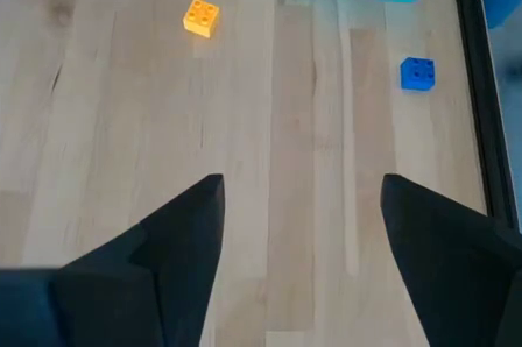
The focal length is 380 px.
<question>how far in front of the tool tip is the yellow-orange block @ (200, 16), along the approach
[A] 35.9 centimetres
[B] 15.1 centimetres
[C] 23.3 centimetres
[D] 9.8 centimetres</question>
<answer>[A] 35.9 centimetres</answer>
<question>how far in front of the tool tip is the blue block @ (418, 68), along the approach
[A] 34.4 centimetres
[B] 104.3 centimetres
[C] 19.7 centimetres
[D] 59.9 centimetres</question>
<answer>[A] 34.4 centimetres</answer>
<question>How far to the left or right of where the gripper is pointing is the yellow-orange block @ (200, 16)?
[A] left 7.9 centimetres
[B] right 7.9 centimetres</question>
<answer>[A] left 7.9 centimetres</answer>
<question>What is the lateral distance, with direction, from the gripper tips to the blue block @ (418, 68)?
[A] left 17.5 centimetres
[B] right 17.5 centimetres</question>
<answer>[B] right 17.5 centimetres</answer>
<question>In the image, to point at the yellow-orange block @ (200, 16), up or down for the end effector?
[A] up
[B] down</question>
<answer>[A] up</answer>
